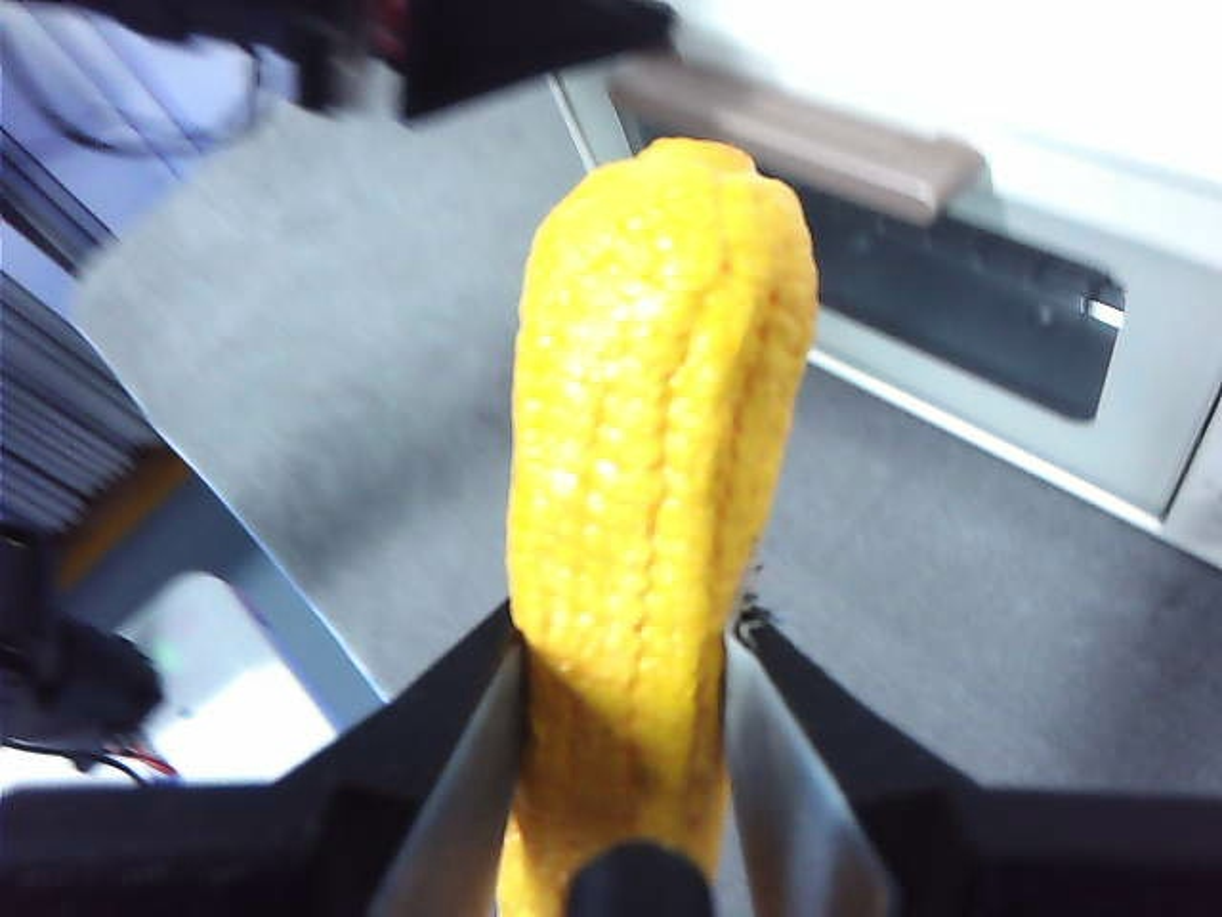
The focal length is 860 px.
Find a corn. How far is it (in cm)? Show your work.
Location: (650, 518)
Endpoints: (509, 520), (756, 541)
Apparent size = sqrt((756 - 509)^2 + (541 - 520)^2) = 248 px
Physical size: about 3.2 cm
Depth = focal length * physical size / apparent size = 860 * 3.2 / 248 = 11.1 cm
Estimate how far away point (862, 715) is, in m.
0.09
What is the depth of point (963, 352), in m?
0.34
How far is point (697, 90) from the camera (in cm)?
29.8
